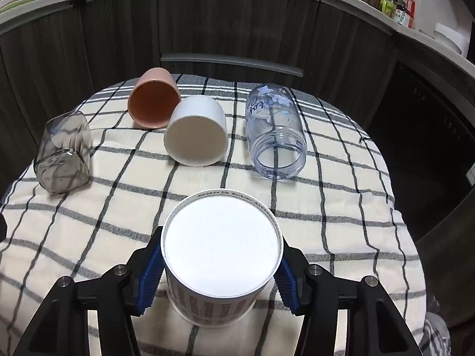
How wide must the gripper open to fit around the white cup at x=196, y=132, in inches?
2.4 in.
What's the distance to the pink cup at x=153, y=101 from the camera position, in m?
0.271 m.
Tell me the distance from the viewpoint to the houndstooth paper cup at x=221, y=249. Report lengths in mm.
79 mm.
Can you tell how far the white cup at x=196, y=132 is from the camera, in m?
0.198 m.
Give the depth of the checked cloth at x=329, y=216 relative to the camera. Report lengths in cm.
19.5 cm.
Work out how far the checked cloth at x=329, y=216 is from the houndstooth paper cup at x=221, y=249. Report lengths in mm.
168 mm.
